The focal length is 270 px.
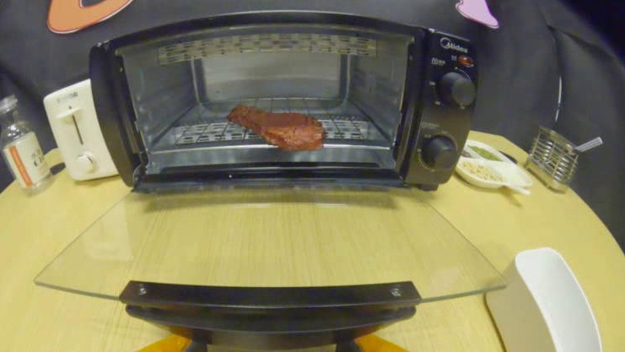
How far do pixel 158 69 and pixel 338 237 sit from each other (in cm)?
28.3

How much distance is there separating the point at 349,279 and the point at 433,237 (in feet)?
0.314

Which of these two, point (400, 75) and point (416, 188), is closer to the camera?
point (400, 75)

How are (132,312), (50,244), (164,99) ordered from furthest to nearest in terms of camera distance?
1. (164,99)
2. (50,244)
3. (132,312)

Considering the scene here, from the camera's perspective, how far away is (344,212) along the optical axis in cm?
23.6

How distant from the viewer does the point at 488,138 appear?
0.549 m

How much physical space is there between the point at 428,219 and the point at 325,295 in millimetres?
174

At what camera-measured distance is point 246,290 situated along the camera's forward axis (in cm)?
9.9

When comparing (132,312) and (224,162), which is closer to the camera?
(132,312)

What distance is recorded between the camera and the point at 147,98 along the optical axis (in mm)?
233

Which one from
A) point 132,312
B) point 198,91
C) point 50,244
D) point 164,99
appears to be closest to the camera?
point 132,312

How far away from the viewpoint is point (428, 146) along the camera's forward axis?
0.787 ft

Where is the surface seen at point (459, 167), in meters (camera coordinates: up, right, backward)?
(0.023, 0.199, -0.331)

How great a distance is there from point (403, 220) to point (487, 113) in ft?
2.285

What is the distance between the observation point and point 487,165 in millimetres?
354

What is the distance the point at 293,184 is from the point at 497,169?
0.322m

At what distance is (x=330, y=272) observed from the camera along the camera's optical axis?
0.173 m

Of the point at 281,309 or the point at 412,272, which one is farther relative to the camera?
the point at 412,272

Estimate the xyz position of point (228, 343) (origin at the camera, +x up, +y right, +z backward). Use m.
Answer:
(-0.083, -0.036, -0.094)

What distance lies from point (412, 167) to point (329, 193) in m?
0.088

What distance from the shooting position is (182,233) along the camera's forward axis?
19.7 centimetres

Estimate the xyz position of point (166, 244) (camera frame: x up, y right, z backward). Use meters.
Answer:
(-0.058, -0.114, -0.184)

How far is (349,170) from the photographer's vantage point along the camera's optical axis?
0.259m
